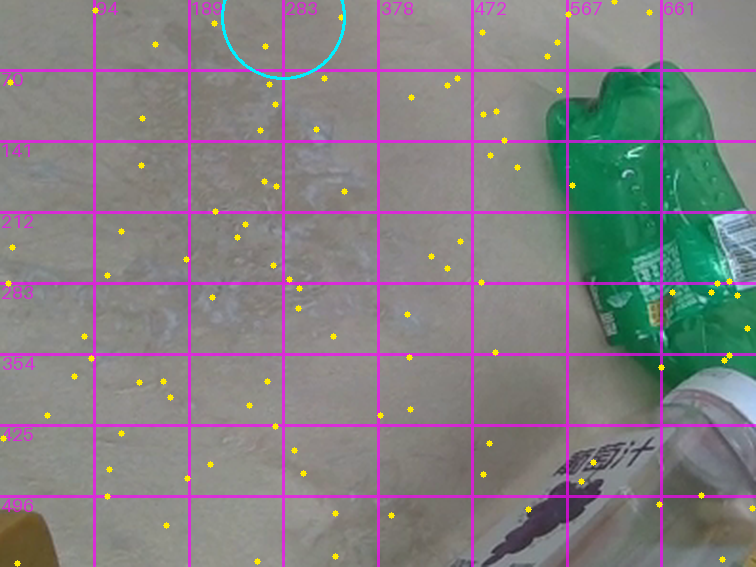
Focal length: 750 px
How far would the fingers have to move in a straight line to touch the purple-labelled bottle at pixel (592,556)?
0.125 m
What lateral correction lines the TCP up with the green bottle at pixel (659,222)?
0.092 m to the right
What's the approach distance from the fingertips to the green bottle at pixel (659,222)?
0.193 m
